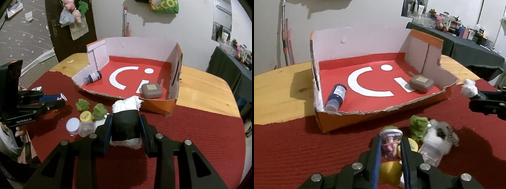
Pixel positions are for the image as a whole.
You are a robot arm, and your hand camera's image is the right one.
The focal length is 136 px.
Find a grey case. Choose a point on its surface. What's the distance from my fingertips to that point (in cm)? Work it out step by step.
Where the fingertips would meet: at (389, 142), depth ~ 13.1 cm
Grey case: at (421, 83), depth ~ 29.4 cm
Forward = object depth - fingertip depth = 29.4 - 13.1 = 16.3 cm
Right of the fingertips ~ 7.0 cm
Down from the fingertips ~ -8.6 cm
Straight-line distance = sqrt(forward**2 + right**2 + down**2) = sqrt(16.3**2 + 7.0**2 + (-8.6)**2) = 19.7 cm
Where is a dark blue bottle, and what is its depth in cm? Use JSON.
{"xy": [336, 97], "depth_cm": 21.8}
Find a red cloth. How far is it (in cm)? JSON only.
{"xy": [279, 152], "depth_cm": 15.0}
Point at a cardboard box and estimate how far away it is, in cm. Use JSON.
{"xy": [380, 114], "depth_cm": 20.4}
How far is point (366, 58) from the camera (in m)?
0.373
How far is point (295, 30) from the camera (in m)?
0.893
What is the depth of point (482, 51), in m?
1.019
